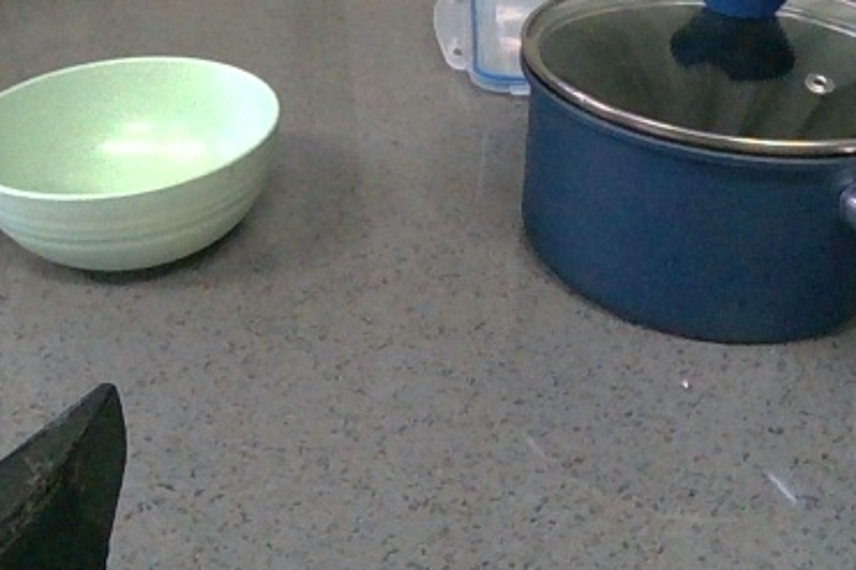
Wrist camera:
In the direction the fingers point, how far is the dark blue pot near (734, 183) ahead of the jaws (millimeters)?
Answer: Roughly 185 millimeters ahead of the tips.
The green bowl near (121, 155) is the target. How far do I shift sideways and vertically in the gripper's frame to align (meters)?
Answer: Go 0.145 meters left and 0.127 meters down.
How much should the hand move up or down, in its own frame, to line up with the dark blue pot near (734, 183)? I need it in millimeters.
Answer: You'd move 73 millimeters down.
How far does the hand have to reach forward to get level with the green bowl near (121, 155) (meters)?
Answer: 0.310 meters forward.
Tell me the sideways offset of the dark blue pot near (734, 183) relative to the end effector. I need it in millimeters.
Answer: Just about 97 millimeters right.
